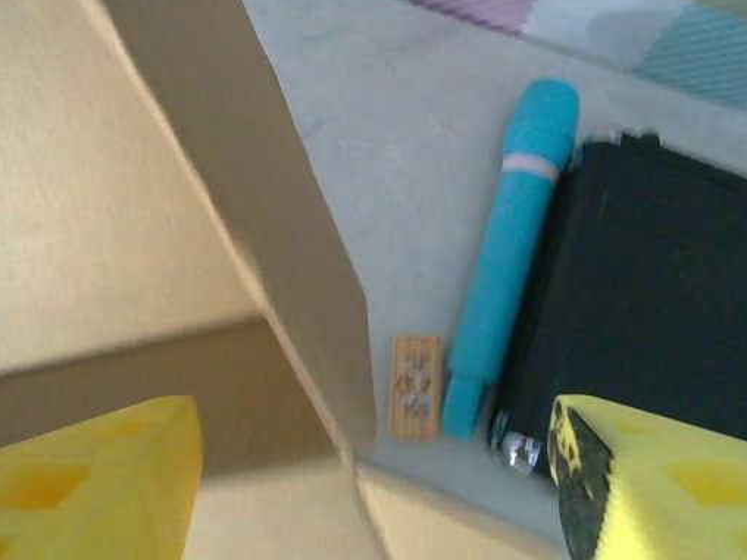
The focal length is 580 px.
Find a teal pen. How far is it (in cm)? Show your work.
Location: (509, 259)
Edges: (465, 437), (554, 80)
Size in the image = sqrt((554 - 465)**2 + (437 - 80)**2) = 368 px
Real size ~ 23.1 cm
Distance from the camera = focal length * real size / size in the image = 580 * 23.1 / 368 = 36.4 cm
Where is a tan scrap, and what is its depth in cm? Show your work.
Location: (413, 387)
Edges: (414, 439), (419, 333)
Size in the image = sqrt((419 - 414)**2 + (439 - 333)**2) = 106 px
Real size ~ 6.1 cm
Distance from the camera = focal length * real size / size in the image = 580 * 6.1 / 106 = 33.4 cm
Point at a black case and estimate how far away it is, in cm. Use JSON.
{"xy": [697, 296], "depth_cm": 31.4}
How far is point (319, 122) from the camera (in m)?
0.407
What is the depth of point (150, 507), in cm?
7.5
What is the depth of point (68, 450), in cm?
7.3
